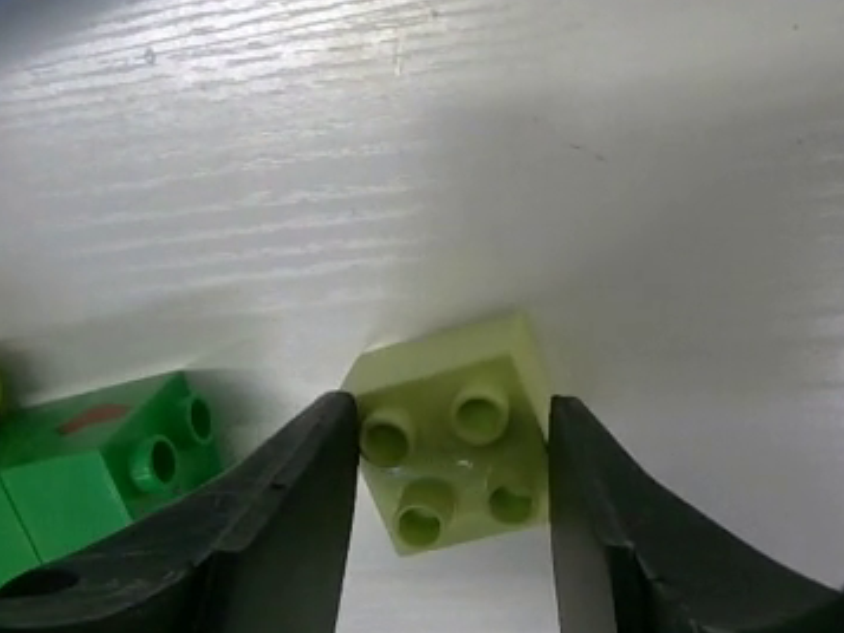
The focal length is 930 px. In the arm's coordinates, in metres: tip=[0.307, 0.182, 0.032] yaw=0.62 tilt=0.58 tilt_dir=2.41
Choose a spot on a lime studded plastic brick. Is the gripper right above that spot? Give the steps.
Lime studded plastic brick: pixel (452, 405)
Going straight down, the gripper lands at: (450, 416)
Error right in the picture ≈ 0.002 m
Error up in the picture ≈ 0.004 m
Picture right, in the arm's axes = (cos(yaw), sin(yaw)) = (cos(0.62), sin(0.62)) = (0.814, 0.581)
Picture up, in the arm's axes = (-sin(yaw), cos(yaw)) = (-0.581, 0.814)
Move = error right × picture right + error up × picture up = 0.002 × (0.814, 0.581) + 0.004 × (-0.581, 0.814) = (-0.001, 0.004) m
Goal = tip + move = (0.307, 0.182) + (-0.001, 0.004) = (0.306, 0.186) m
Length of the move = √((-0.001)² + 0.004²) = 0.004 m
Lined up (within 0.02 m)? 0.004 < 0.02, so yes
